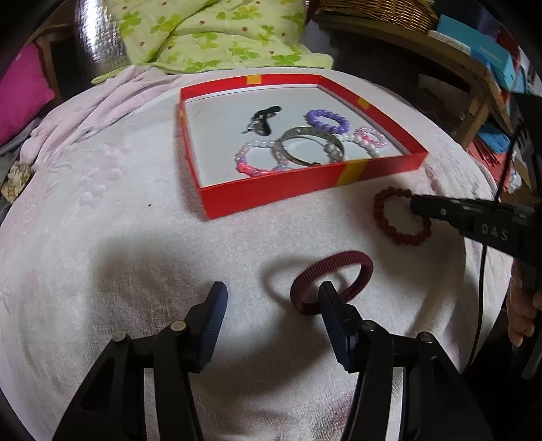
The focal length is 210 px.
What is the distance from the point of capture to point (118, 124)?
0.895ft

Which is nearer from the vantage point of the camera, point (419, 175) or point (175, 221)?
point (175, 221)

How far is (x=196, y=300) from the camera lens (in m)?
0.122

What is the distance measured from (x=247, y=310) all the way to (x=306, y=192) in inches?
4.05

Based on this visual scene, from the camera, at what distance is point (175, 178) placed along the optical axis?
0.181 metres

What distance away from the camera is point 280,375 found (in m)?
0.100

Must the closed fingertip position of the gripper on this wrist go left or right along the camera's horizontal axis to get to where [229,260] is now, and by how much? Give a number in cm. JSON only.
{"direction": "left", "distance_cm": 2.8}

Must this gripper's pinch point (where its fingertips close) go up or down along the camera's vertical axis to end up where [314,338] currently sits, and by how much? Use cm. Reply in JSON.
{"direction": "down", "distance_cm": 2.9}

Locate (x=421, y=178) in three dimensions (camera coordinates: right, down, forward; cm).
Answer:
(19.0, -6.8, 20.5)

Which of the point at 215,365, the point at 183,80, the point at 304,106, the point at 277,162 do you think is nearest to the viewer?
the point at 215,365

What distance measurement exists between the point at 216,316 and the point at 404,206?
18.7 centimetres

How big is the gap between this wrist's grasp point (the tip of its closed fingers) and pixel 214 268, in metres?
0.039

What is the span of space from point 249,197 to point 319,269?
3.00 inches

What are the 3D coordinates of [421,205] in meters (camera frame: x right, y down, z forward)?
(0.134, -0.025, 0.148)

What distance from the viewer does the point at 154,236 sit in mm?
144

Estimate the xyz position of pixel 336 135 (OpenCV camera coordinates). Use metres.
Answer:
(0.075, -0.111, 0.210)

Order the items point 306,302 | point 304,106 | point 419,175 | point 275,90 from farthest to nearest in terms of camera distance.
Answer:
point 275,90, point 304,106, point 419,175, point 306,302

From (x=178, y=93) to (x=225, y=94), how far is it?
0.149 meters

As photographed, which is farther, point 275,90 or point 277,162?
point 275,90

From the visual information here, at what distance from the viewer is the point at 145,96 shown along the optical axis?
33.1 centimetres

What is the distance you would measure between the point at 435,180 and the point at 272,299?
246 mm

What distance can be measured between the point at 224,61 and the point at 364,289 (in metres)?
0.674

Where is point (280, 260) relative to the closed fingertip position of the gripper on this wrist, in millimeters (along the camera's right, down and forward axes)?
(7, -16, 8)

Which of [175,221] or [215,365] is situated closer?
[215,365]

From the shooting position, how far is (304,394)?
0.307ft

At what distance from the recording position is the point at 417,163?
19.9cm

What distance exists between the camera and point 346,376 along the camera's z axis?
99 mm
